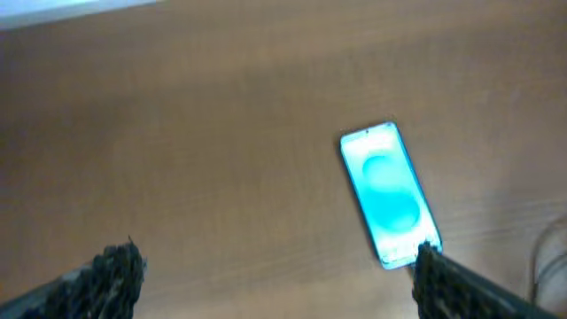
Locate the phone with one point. (390, 195)
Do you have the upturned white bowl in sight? No.
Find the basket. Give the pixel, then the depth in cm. I don't see any basket in this image.
